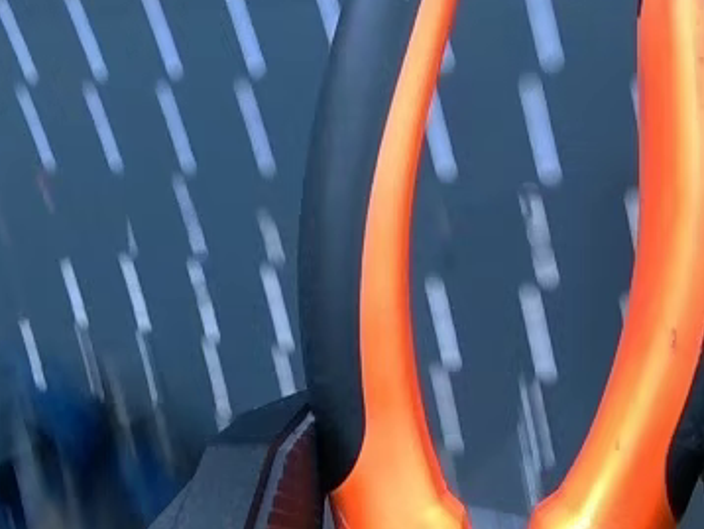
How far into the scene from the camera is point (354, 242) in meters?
0.085

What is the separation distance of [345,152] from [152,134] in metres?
0.100

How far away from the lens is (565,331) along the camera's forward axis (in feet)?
0.476

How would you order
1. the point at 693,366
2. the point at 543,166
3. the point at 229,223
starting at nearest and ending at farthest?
the point at 693,366 < the point at 543,166 < the point at 229,223

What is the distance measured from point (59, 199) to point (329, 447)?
0.126 meters

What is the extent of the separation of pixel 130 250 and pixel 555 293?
0.096 metres

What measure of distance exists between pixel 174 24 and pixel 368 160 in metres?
0.099

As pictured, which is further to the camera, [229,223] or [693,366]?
[229,223]

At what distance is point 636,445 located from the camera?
0.080 meters

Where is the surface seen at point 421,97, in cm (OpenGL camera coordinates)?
(0.8, 1.8, -8.8)

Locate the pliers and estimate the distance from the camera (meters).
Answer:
[402,262], 0.087 meters

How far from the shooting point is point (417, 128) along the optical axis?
0.088m

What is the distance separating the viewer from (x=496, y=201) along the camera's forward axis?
0.148 m

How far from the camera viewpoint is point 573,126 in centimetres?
13.9

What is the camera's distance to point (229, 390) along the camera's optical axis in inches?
7.03

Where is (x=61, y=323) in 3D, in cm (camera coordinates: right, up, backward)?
(-7.0, -1.5, -19.5)

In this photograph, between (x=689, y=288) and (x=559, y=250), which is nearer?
(x=689, y=288)

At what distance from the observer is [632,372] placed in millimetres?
82
